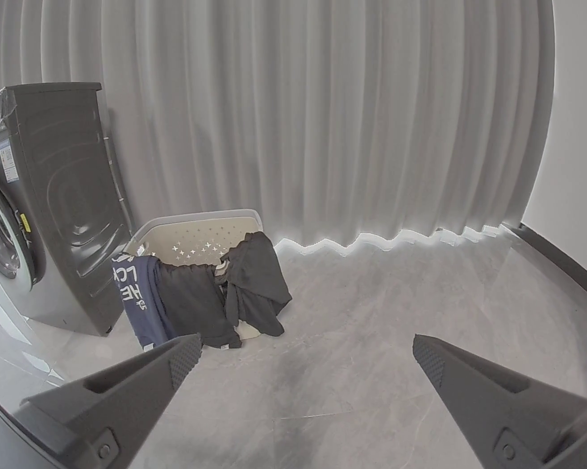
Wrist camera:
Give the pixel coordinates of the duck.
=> No duck in view
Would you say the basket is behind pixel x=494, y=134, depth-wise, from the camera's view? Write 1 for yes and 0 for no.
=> 0
